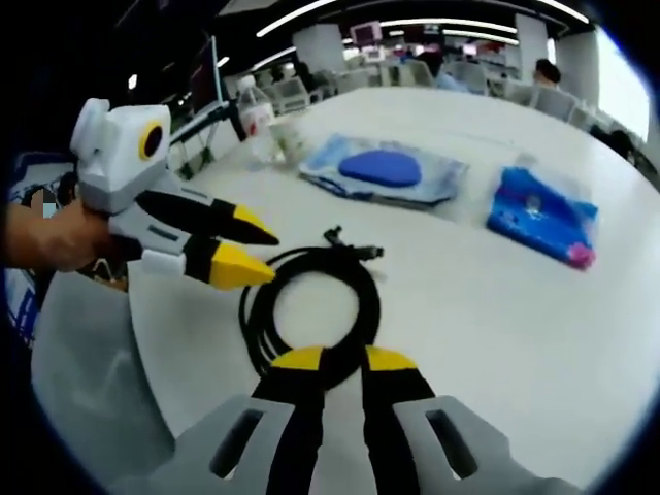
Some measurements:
far object the surface at column 232, row 292 vs the surface at column 496, row 323: the surface at column 232, row 292
the surface at column 364, row 68 vs the surface at column 459, row 296 farther: the surface at column 364, row 68
estimated depth of the surface at column 262, row 85: 402.3 centimetres
depth reading for the surface at column 221, row 294: 18.9 centimetres
distance from camera to the surface at column 240, row 80: 26.4 centimetres
Euclidean the surface at column 240, row 80–the surface at column 496, row 323: 46.7 centimetres
